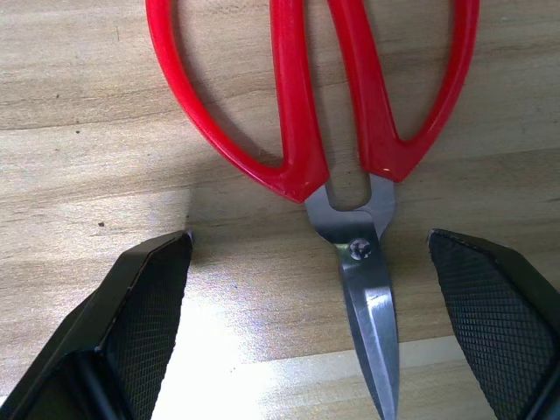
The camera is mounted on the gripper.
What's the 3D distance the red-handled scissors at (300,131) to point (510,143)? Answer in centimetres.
I'd say 7.0 centimetres.
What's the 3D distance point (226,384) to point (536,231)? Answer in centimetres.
I'd say 11.7 centimetres.
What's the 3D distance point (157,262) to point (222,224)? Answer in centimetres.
I'd say 3.4 centimetres.
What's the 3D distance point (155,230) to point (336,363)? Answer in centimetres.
I'd say 7.4 centimetres.
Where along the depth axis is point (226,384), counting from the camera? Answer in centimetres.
I'd estimate 11.5 centimetres.
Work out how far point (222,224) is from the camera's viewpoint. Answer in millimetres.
109 millimetres.
